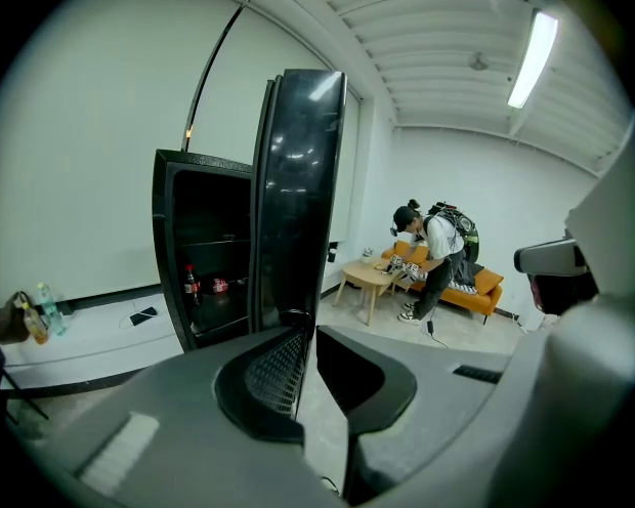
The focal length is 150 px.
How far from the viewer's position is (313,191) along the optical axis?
0.098 meters

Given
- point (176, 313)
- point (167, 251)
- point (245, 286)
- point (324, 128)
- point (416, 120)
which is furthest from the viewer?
point (416, 120)

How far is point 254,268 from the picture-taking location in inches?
4.09

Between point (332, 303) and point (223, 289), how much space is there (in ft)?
4.194

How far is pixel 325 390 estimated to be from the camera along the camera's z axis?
738 millimetres

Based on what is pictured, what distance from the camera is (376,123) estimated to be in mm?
1577

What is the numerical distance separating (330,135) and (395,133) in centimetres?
316.0

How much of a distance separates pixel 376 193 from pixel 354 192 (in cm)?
40.3

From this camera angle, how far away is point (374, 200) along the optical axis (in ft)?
6.531

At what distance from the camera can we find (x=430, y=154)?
6.288 feet

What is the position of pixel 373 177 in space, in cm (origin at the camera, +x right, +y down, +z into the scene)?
(72.9, -98.6, 182.5)

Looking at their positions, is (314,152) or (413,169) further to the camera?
(413,169)

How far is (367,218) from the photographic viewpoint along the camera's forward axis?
6.384 feet

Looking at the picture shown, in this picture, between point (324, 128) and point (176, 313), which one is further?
point (176, 313)

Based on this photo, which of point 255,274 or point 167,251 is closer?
point 255,274

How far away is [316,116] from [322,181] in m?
0.049

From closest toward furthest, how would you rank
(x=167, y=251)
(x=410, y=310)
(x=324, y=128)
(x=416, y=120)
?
(x=324, y=128) → (x=167, y=251) → (x=410, y=310) → (x=416, y=120)

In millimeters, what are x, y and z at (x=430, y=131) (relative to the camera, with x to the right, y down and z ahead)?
(1886, -1999, 1811)

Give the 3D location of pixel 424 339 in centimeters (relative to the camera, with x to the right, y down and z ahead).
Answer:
(103.1, 82.5, 122.3)

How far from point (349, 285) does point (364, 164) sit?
157.2 centimetres

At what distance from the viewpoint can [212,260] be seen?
0.532 m

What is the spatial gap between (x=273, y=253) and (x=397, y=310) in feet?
6.347

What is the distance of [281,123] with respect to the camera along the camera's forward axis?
8.3 centimetres
